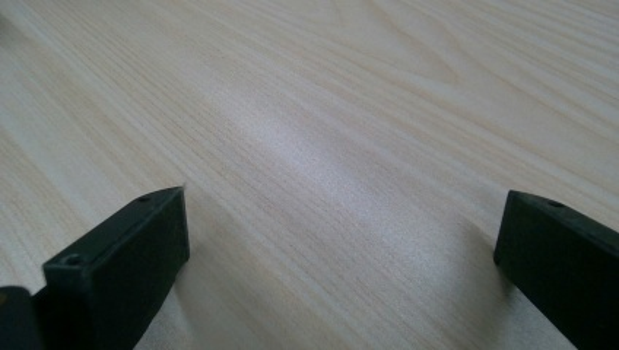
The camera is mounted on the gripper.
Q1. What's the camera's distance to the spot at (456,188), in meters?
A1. 0.108

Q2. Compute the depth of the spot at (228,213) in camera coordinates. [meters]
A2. 0.104

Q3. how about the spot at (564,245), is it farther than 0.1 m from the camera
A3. No

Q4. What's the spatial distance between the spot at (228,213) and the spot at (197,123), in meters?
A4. 0.039

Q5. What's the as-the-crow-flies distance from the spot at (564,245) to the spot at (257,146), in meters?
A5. 0.091

